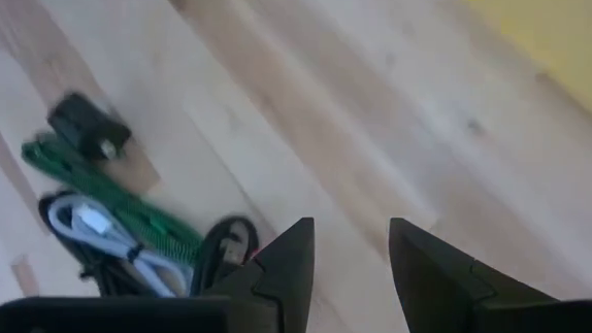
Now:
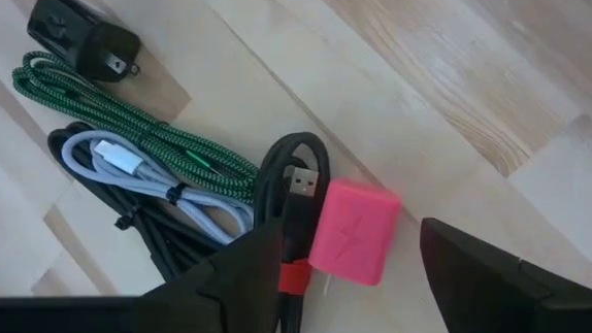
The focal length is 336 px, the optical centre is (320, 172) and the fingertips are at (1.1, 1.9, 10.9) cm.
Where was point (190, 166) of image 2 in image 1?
[150, 232]
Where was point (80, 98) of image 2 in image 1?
[73, 170]
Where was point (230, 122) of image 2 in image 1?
[188, 200]
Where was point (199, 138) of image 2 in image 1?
[161, 211]
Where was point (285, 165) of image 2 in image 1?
[222, 238]
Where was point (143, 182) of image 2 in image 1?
[109, 242]
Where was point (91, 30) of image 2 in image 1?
[96, 125]
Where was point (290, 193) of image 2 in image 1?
[222, 261]
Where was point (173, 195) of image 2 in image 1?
[132, 255]
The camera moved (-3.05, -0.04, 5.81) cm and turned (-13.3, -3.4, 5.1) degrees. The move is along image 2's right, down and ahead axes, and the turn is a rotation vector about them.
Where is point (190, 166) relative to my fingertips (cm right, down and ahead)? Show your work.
Same point in image 1: (150, 232)
Lens distortion: small, but there's too little parallax to triangulate reliably
Estimated depth ~ 17.8 cm
Right of the camera = (x - centre x) * depth / focal length = (190 - 320) * 17.8 / 336 = -6.9 cm
Down from the camera = (y - centre y) * depth / focal length = (166 - 172) * 17.8 / 336 = -0.3 cm
Offset = (right, down, depth) - fingertips = (-6.9, -0.3, 17.8) - (1.1, 1.9, 10.9) = (-8.0, -2.2, 6.9) cm
Between the fingers? no
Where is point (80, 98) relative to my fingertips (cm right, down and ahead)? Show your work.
Same point in image 1: (73, 170)
Lens distortion: small
Corrected for the turn = (73, 170) rotated by (13.3, 3.4, -5.1) degrees = (95, 113)
Disparity in x = 95 - 80 = 15 px
Pixels from centre = 95 - 320 = -225 px
Depth = (focal length * move right - pixels from centre * move ahead) / disparity = (336 * (-3.05) - (-225) * 5.81) / 15 = (-1024.8 - (-1307.25)) / 15 = 282.45 / 15 = 18.8 cm
Right of the camera ~ -13.6 cm
Down from the camera ~ -4.2 cm
Offset = (right, down, depth) - fingertips = (-13.6, -4.2, 18.8) - (1.1, 1.9, 10.9) = (-14.7, -6.1, 7.9) cm
Between the fingers? no
